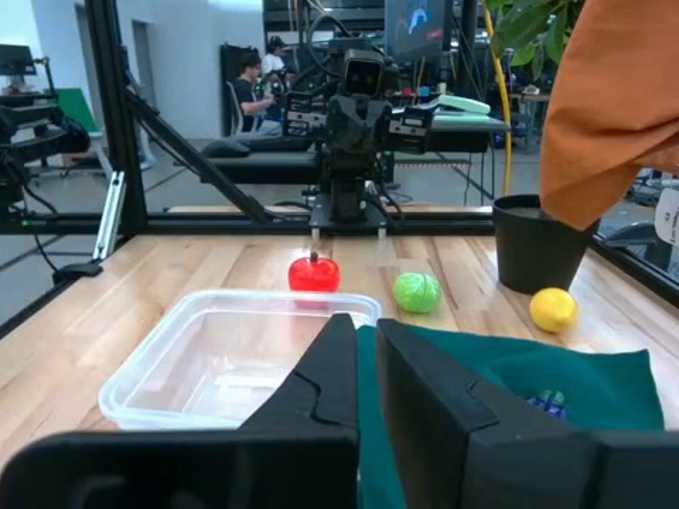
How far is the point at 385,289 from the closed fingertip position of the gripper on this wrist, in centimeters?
46.6

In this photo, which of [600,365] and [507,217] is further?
[507,217]

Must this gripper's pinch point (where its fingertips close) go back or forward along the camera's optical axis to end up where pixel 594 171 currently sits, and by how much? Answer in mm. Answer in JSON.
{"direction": "forward", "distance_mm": 222}

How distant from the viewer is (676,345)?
459mm

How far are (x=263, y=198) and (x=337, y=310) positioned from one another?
0.689 m

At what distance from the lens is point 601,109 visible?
32.9 centimetres

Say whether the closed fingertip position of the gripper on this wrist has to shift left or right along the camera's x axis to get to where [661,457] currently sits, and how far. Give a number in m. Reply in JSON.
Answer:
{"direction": "right", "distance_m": 0.022}

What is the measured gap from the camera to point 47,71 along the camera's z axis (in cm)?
409.9

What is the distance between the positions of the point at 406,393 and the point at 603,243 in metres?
0.704

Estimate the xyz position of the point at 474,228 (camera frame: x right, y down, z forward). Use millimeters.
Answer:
(220, -43, 768)

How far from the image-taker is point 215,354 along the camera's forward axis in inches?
16.09

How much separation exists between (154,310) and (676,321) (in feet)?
1.861

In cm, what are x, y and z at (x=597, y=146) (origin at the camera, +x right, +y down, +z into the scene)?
(18.1, -7.6, 33.2)

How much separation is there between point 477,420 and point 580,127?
33.8 centimetres

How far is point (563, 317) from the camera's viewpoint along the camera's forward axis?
17.91 inches

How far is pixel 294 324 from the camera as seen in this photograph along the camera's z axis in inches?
15.79

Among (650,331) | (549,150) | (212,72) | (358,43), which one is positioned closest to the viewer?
(549,150)

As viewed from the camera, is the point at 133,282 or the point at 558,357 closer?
the point at 558,357

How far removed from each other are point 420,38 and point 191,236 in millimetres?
675

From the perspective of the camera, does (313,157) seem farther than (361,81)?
Yes

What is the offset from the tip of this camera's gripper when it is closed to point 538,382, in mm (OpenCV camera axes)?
(152, 81, 261)

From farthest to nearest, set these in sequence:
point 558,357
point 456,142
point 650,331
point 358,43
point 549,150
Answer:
point 456,142 → point 358,43 → point 650,331 → point 558,357 → point 549,150

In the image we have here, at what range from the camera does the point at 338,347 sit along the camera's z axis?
87mm

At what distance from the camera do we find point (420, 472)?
7.3 cm

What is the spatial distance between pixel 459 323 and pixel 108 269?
0.472m

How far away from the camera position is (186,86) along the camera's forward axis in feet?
16.004

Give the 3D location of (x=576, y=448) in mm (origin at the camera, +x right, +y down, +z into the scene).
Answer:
(20, 16, 39)
